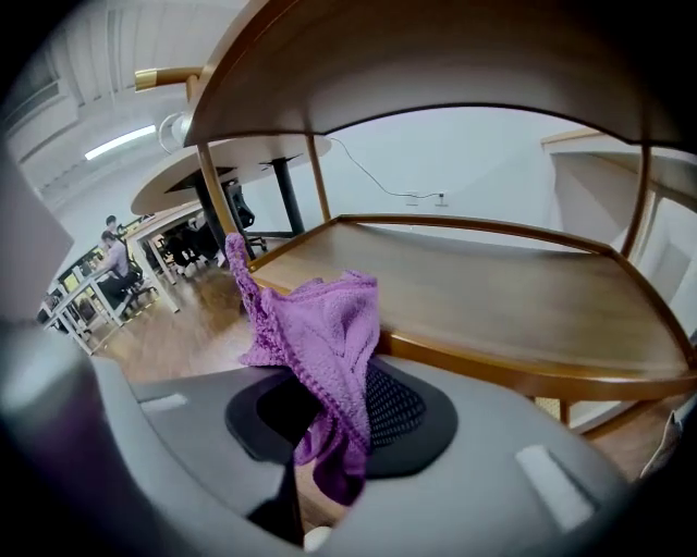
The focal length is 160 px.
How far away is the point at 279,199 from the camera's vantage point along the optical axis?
179.2 centimetres

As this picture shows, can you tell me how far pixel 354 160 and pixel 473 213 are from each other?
2.780ft

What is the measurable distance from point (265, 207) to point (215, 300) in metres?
1.468

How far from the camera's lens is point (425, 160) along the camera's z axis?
2.569ft

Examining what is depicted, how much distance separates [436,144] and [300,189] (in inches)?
48.63

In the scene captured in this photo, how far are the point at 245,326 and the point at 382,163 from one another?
1.288 metres

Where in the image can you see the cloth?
(321, 325)

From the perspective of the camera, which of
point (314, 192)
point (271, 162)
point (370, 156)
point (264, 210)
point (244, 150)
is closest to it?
point (244, 150)

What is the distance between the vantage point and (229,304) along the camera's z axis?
1011mm

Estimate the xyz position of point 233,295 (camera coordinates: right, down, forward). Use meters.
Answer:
(-0.875, 0.153, 1.096)

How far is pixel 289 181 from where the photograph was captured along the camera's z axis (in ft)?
2.495

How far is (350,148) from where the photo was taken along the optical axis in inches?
37.68

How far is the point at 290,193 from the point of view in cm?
78.3

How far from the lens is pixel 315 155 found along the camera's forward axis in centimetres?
31.3

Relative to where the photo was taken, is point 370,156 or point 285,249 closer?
point 285,249

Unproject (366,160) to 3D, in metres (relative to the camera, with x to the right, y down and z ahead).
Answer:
(0.119, -0.769, 0.963)

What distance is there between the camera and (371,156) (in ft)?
3.034

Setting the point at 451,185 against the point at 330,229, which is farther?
the point at 451,185
